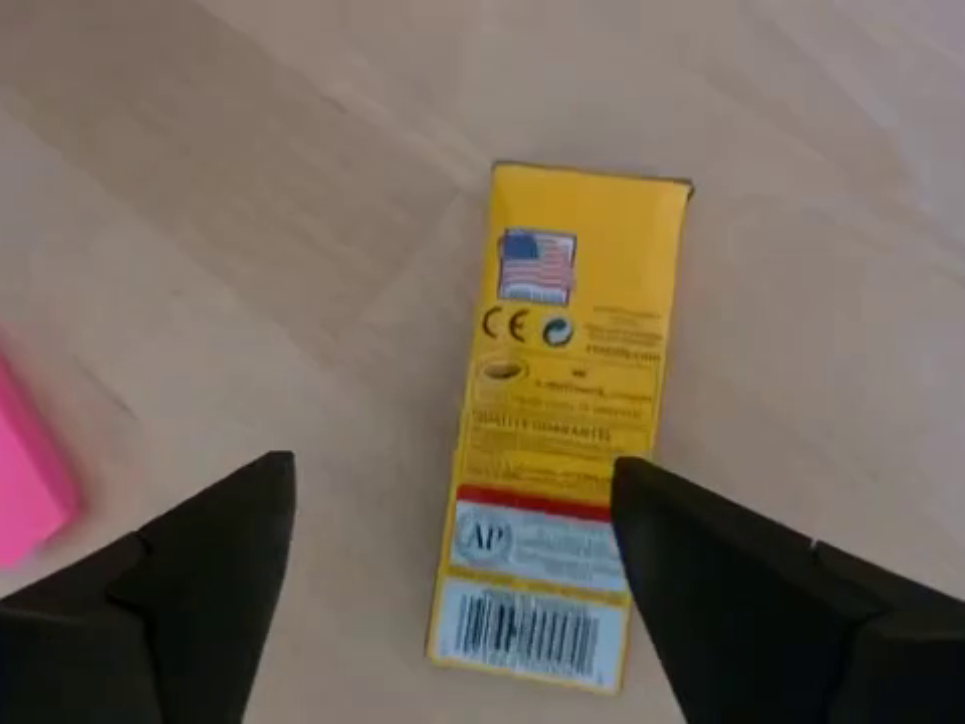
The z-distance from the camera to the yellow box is 0.123 m.
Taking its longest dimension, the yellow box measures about 0.096 m.
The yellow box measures 0.036 m across.
